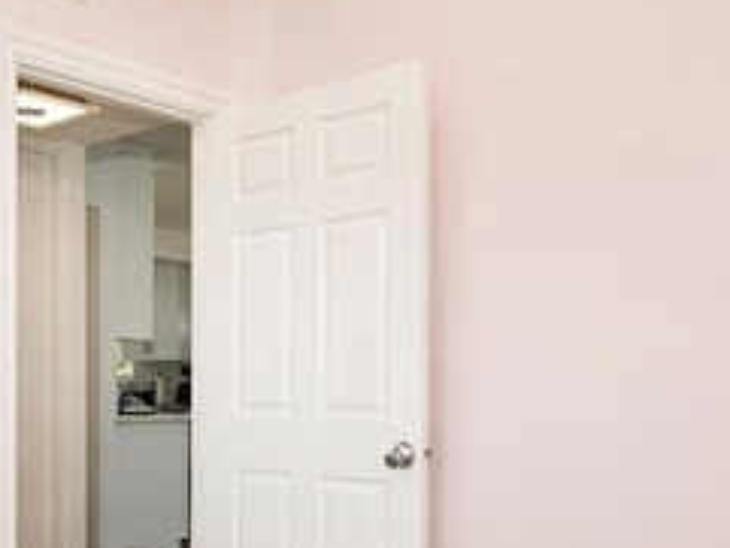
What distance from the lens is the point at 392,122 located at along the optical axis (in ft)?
9.43

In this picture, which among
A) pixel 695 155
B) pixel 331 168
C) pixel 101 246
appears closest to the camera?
pixel 695 155

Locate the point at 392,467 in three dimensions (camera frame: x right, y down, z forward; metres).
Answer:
(0.07, 0.59, 2.75)

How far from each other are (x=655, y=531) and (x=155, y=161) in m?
4.15

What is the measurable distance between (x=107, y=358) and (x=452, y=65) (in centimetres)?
305

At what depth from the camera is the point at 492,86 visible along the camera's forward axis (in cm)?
290

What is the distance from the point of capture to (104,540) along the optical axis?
5.28 meters

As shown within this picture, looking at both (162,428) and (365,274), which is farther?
(162,428)

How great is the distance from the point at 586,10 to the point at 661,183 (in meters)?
0.54

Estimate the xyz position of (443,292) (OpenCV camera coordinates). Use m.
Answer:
(0.22, 0.07, 2.92)

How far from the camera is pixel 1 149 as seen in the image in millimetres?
2637

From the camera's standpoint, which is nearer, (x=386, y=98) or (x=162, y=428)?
(x=386, y=98)

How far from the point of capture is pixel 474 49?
295 centimetres

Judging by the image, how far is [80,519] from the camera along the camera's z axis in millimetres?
4070

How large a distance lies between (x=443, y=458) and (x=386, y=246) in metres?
0.68

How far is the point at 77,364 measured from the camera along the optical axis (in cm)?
410

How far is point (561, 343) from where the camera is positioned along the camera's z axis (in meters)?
2.69

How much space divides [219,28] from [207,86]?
0.86ft

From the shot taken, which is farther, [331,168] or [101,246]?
[101,246]

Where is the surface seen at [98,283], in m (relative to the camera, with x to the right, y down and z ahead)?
(-1.57, 0.05, 5.20)

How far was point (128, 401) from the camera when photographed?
20.1 ft

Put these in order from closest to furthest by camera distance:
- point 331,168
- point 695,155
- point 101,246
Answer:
point 695,155
point 331,168
point 101,246

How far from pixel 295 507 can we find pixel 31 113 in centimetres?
211
